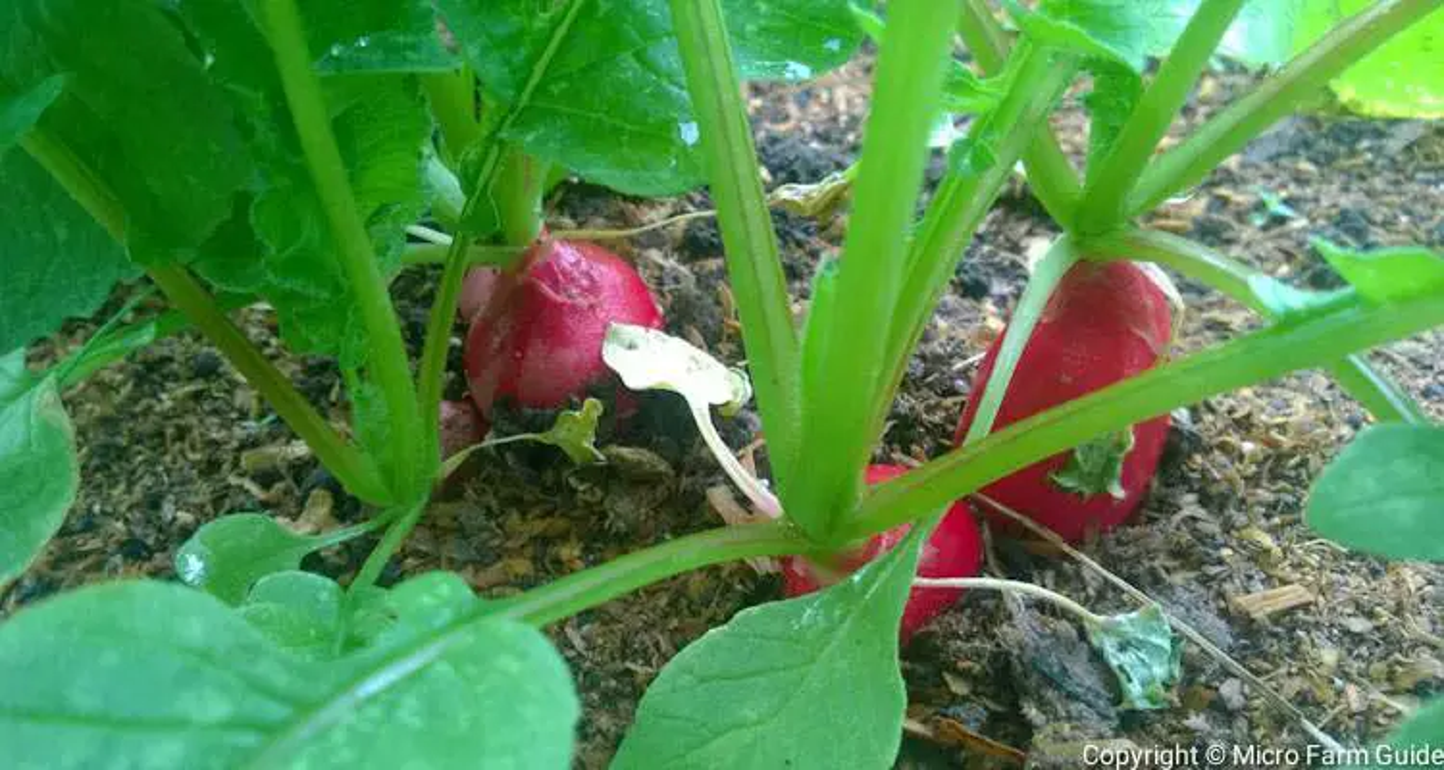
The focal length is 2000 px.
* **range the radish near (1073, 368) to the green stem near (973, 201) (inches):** 1.3
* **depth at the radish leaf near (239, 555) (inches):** 10.5
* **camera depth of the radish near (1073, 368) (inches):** 11.5
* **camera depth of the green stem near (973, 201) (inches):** 10.8
